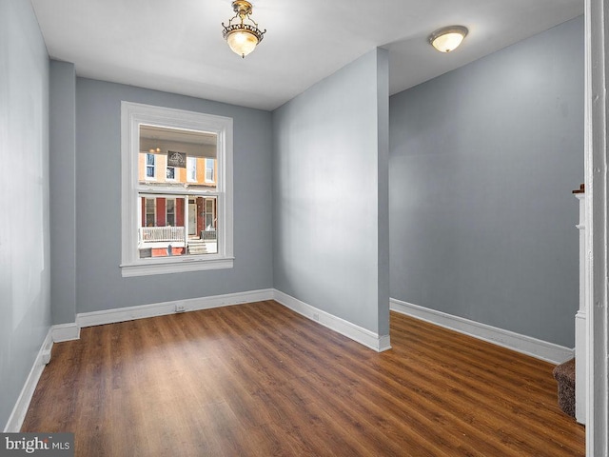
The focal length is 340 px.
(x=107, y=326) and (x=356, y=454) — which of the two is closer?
(x=356, y=454)

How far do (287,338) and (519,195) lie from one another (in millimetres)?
2648

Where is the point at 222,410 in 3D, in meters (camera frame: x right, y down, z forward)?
(-0.55, 1.21, 2.29)

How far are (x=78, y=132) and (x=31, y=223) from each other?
1831 millimetres

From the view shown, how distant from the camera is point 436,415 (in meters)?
2.20

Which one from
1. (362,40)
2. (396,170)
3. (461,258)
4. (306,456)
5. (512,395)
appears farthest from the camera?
(396,170)

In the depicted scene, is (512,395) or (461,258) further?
(461,258)

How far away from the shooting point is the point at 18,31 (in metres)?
2.21

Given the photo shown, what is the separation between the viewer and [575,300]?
2.84m

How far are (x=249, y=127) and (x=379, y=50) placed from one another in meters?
2.39

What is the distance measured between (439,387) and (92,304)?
381cm

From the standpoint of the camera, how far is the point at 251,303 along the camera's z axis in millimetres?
5012

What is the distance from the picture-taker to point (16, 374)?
2.08 meters

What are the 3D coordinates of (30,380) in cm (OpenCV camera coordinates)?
(-196, 108, 246)

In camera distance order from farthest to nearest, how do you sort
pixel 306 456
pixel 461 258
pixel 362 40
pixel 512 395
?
pixel 461 258, pixel 362 40, pixel 512 395, pixel 306 456

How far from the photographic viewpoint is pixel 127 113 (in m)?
4.22

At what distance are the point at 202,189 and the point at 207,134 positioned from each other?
0.81 metres

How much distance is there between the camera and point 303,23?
9.37ft

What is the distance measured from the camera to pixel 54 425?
6.96ft

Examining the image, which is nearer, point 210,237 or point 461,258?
point 461,258

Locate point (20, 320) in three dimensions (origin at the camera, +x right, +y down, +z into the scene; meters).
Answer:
(-1.80, 0.58, 2.17)

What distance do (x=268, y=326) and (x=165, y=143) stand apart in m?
2.75

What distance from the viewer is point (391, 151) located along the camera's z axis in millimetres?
4586
